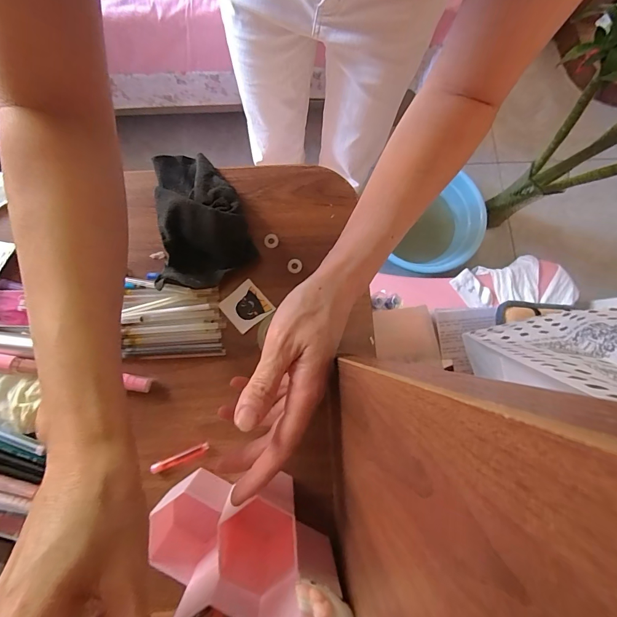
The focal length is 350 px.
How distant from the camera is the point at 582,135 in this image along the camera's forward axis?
1203 millimetres

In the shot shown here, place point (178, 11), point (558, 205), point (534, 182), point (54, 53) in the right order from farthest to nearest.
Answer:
point (558, 205)
point (534, 182)
point (178, 11)
point (54, 53)

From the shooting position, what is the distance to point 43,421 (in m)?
0.21

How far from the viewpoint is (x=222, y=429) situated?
1.111ft

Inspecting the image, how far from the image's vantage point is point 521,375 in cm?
18.1

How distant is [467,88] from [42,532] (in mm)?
396

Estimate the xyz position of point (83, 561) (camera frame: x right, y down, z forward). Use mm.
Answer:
(-103, 114, 172)

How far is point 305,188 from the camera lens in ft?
1.20

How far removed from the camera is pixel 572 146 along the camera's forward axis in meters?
1.23

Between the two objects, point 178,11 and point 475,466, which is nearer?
point 475,466

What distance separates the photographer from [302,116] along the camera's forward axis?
71.1 centimetres

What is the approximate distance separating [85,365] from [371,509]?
205mm

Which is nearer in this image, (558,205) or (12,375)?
(12,375)

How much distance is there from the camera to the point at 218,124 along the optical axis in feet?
3.99

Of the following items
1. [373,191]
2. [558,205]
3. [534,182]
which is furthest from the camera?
[558,205]

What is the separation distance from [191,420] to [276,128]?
1.944 feet

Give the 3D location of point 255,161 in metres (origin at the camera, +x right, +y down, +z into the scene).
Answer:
(-0.131, -0.368, 0.826)

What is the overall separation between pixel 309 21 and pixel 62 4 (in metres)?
0.40

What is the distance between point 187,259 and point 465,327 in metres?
0.56

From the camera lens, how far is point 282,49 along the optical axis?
0.54 meters

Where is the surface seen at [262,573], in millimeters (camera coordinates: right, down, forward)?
(-35, 191, 283)

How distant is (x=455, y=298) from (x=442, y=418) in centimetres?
102.4

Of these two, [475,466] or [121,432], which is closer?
[475,466]
